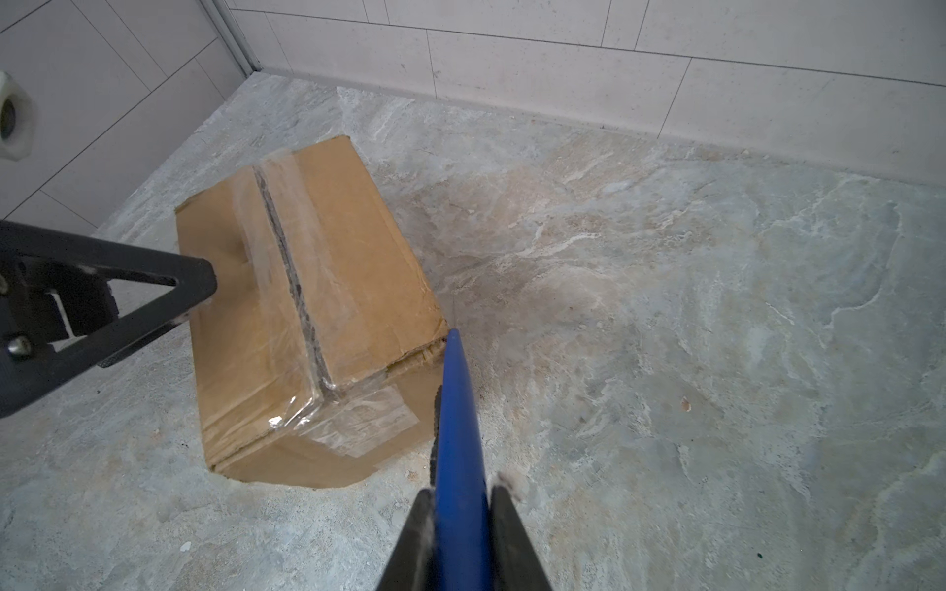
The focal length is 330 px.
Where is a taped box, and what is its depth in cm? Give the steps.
Location: (320, 327)
Edges: (191, 329), (435, 300)
Apparent size = √((435 - 191)² + (329 - 300)²) = 246 px
Actual size ≈ 13.5 cm
Depth = focal length · actual size / apparent size = 330 · 13.5 / 246 = 18.1 cm
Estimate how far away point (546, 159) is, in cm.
42.3
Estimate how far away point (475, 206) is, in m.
0.41
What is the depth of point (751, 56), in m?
0.34
